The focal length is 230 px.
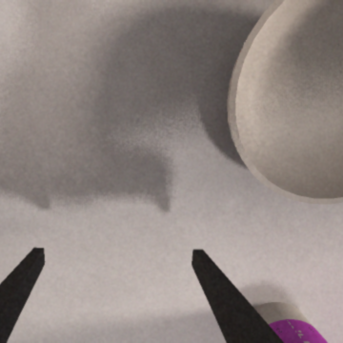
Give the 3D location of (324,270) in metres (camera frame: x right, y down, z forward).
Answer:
(0.104, 0.071, 0.194)

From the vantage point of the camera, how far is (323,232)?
18.5cm

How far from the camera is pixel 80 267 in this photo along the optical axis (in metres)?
0.16

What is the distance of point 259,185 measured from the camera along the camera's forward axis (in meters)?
0.17

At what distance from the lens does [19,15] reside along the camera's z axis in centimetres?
11.2

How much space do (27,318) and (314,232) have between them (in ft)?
0.70

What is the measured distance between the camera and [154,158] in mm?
148

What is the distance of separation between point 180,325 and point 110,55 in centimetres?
19.5

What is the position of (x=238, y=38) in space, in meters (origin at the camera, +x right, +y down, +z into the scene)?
(0.035, -0.074, 0.141)

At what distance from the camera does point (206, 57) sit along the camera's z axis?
0.14m

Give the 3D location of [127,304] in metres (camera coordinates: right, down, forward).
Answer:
(-0.034, 0.098, 0.171)

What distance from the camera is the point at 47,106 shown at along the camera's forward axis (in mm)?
126

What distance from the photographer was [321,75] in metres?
0.15

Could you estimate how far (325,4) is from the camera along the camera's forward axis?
130 mm

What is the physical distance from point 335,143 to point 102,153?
5.38 inches

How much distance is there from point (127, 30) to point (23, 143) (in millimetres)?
89
